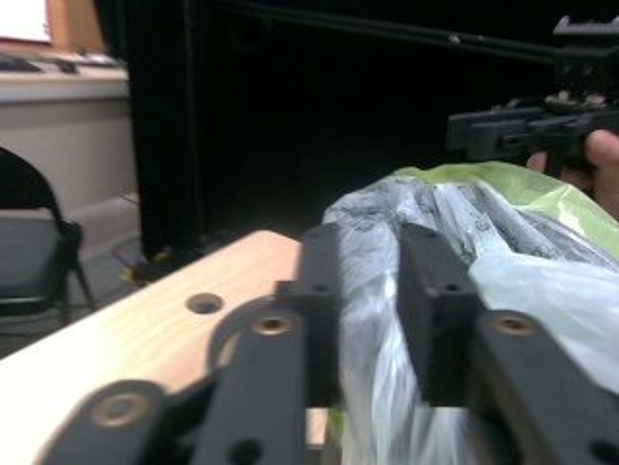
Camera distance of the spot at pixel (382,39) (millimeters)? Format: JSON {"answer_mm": 1217}
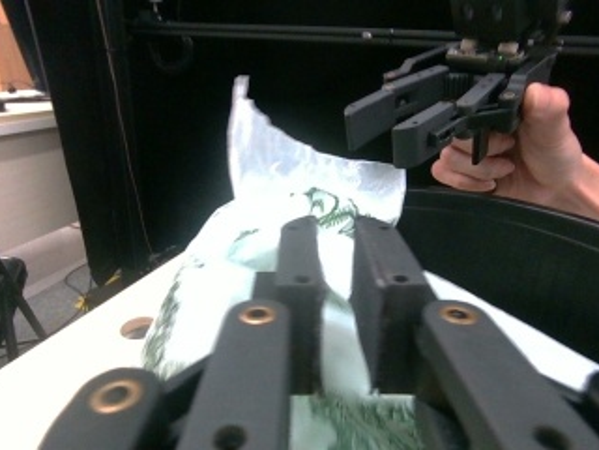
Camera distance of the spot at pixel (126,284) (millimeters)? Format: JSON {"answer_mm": 1658}
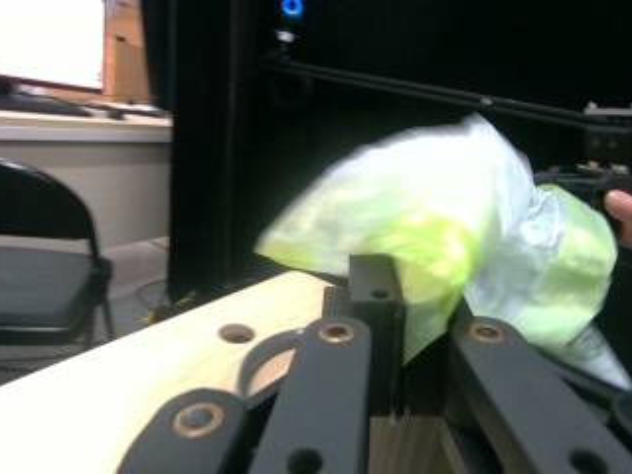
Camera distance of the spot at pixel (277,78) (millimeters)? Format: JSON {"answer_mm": 1563}
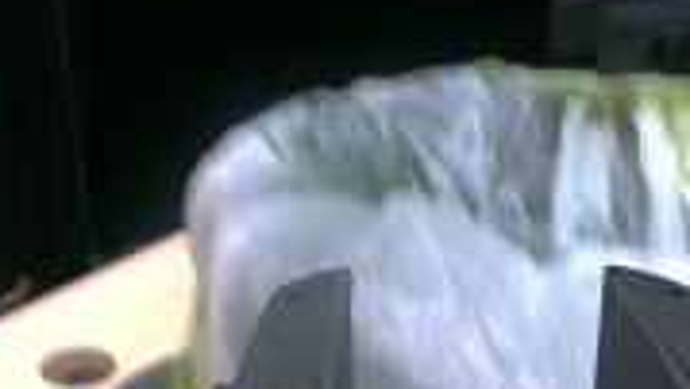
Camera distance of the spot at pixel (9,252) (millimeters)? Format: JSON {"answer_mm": 1648}
